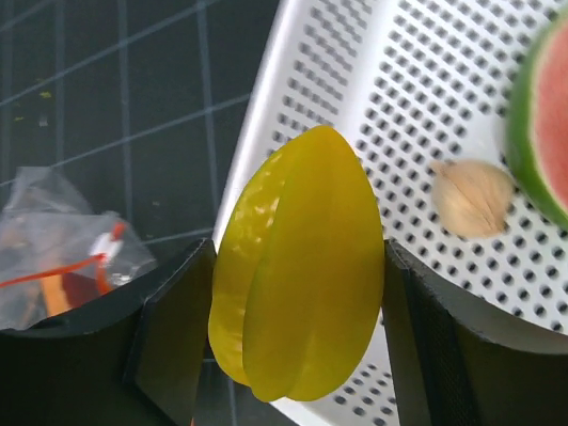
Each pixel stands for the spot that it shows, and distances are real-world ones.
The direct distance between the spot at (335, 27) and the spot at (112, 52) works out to 28.6 centimetres.
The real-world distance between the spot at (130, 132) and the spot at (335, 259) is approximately 35.1 centimetres.
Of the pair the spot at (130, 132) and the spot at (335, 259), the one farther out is the spot at (130, 132).
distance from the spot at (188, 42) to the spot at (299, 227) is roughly 33.6 centimetres
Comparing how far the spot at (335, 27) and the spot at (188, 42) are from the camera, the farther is the spot at (188, 42).
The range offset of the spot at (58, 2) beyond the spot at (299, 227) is 38.4 centimetres.
